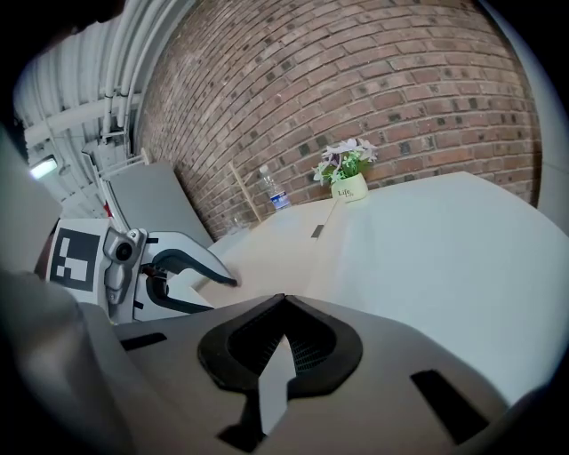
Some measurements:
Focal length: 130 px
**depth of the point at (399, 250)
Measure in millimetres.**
Around 174 millimetres.

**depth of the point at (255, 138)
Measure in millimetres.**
Around 547 millimetres.

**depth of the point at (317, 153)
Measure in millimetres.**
Around 478 millimetres.

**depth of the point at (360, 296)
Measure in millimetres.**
Around 147 millimetres.

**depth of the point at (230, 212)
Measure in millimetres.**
Around 893 millimetres.

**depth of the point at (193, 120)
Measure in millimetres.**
Around 621 millimetres.

